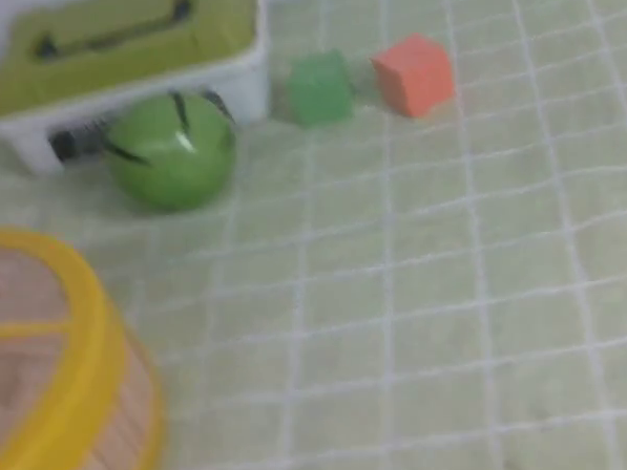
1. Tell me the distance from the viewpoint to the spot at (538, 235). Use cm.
roughly 49.6 centimetres
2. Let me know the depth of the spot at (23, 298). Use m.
roughly 0.448 metres
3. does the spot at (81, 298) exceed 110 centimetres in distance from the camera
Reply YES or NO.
NO
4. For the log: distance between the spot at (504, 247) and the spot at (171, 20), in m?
roughly 0.272 metres
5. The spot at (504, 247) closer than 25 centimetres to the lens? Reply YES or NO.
NO
